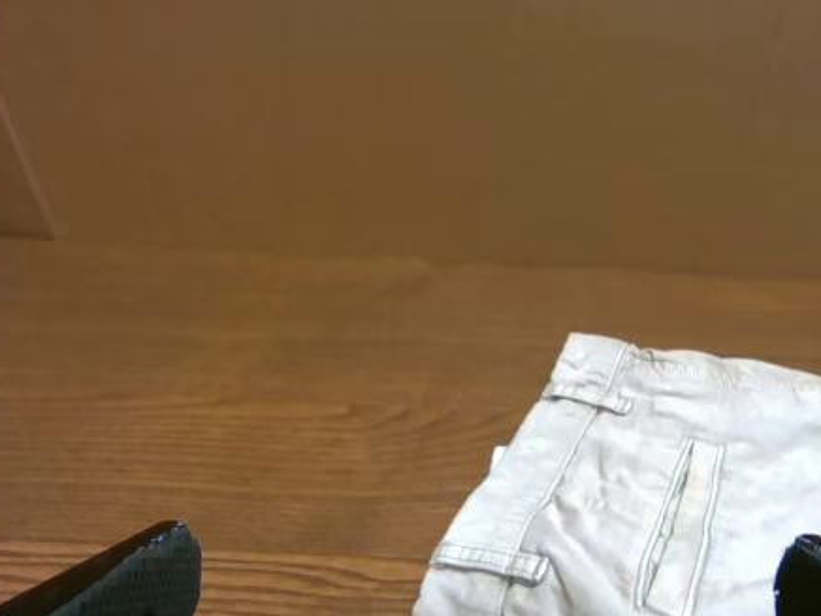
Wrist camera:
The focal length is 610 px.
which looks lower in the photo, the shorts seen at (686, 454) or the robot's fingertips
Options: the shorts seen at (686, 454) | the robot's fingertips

the robot's fingertips

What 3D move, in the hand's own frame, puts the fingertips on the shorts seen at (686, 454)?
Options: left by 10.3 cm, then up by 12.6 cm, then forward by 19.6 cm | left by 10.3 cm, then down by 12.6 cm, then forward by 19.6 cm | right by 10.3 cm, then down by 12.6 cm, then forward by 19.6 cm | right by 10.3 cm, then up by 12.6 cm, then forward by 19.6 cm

right by 10.3 cm, then down by 12.6 cm, then forward by 19.6 cm

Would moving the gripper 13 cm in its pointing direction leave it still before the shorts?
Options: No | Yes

Yes

